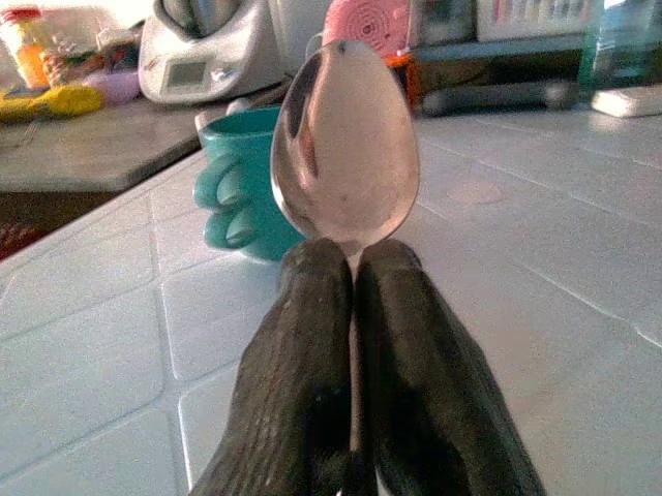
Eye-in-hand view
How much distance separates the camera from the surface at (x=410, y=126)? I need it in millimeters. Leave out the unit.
122
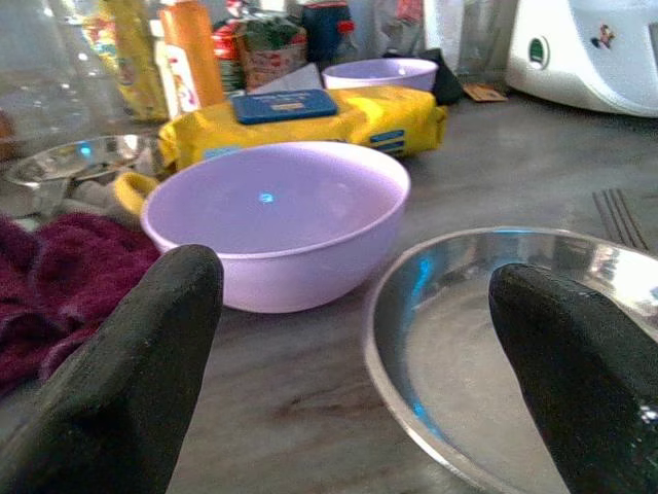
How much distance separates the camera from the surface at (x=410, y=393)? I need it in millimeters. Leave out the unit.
168
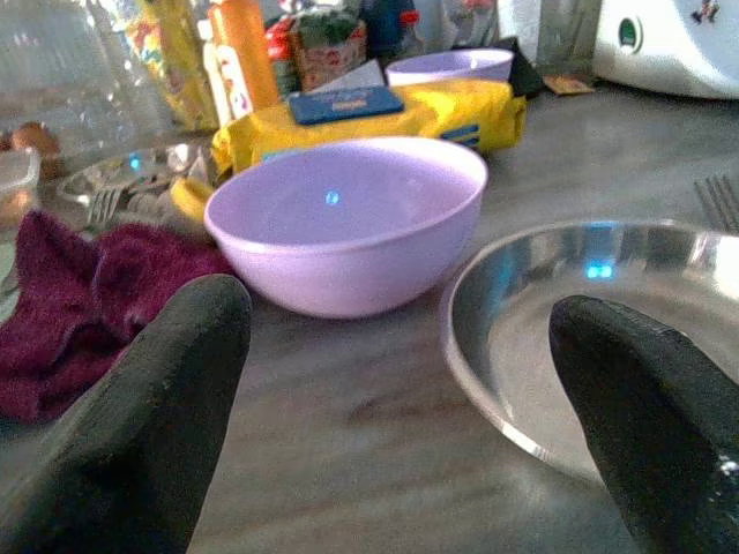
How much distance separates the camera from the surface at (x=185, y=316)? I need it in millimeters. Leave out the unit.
79
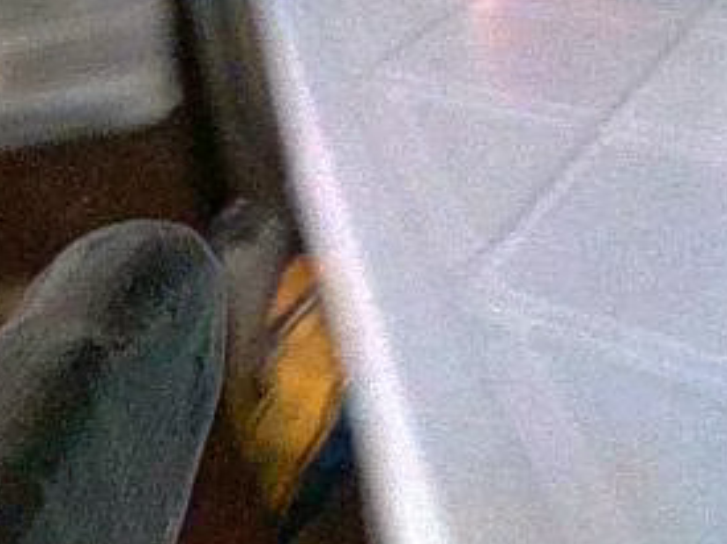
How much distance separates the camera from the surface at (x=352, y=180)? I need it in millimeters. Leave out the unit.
339
